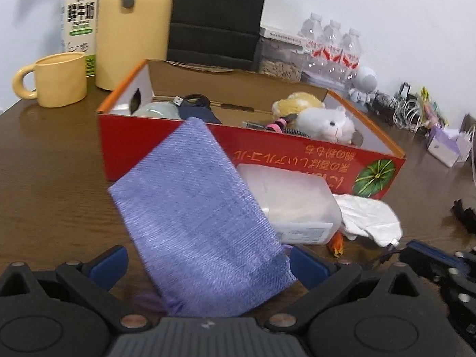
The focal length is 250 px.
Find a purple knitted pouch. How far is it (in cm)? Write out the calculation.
Pixel: (200, 215)
Edge pixels: (142, 261), (252, 195)
Size in the image = sqrt((252 - 142)^2 + (261 - 195)^2) = 128 px
Physical size: about 9.0 cm
Depth = focal length * physical size / size in the image = 250 * 9.0 / 128 = 17.6 cm
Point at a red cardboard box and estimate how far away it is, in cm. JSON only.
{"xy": [278, 161], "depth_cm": 22.2}
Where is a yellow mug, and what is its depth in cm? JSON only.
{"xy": [57, 79], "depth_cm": 32.3}
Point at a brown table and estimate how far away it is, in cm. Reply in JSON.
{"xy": [23, 202], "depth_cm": 19.1}
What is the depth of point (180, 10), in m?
0.46
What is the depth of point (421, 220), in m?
0.26
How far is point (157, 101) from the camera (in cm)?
39.8
